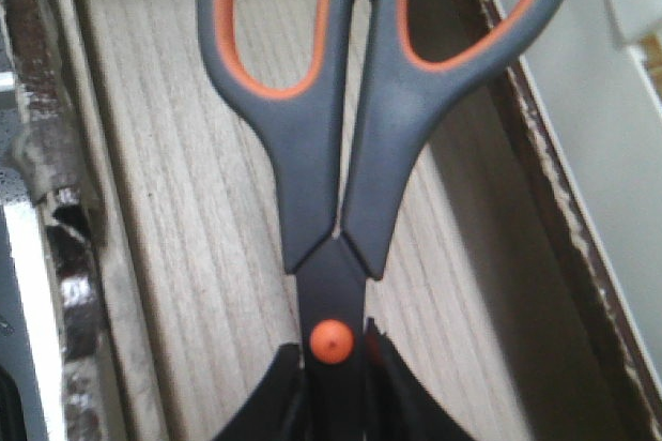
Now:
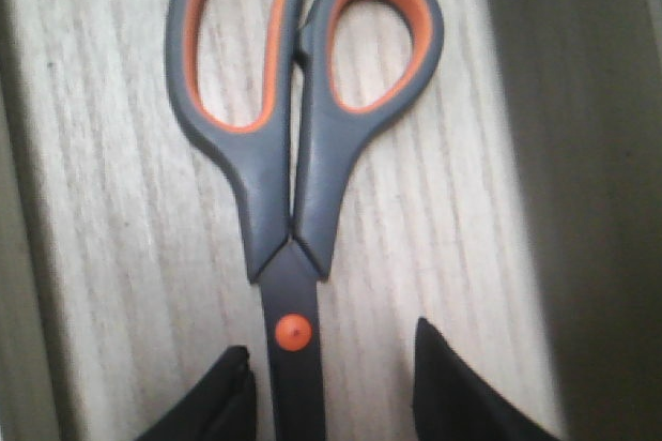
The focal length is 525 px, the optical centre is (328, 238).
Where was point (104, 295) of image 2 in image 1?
[192, 340]
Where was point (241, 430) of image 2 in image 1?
on the gripper
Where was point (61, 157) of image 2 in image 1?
[160, 251]
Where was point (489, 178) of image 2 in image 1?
[444, 239]
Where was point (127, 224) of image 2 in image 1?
[204, 290]
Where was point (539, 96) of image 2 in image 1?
[471, 182]
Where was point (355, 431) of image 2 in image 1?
hidden
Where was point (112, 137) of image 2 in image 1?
[191, 235]
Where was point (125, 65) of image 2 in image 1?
[195, 190]
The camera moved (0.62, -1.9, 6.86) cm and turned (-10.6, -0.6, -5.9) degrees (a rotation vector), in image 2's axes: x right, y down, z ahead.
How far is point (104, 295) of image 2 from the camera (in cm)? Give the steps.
Match in image 1: (192, 340)
Lens distortion: small
Corrected for the turn = (192, 340) rotated by (10.6, 0.6, 5.9) degrees = (195, 228)
Shift in x = 195 − 104 = 91 px
Pixels from centre = 195 − 328 = -133 px
Depth = (focal length × move right − pixels from centre × move ahead) / shift = (525 × 0.62 − (-133) × 6.86) / 91 = (325.5 − (-912.38)) / 91 = 1237.88 / 91 = 13.6 cm
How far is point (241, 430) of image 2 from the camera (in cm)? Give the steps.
Match in image 1: it moves with the camera, so can't triangulate
Depth by eye ≈ 9.8 cm
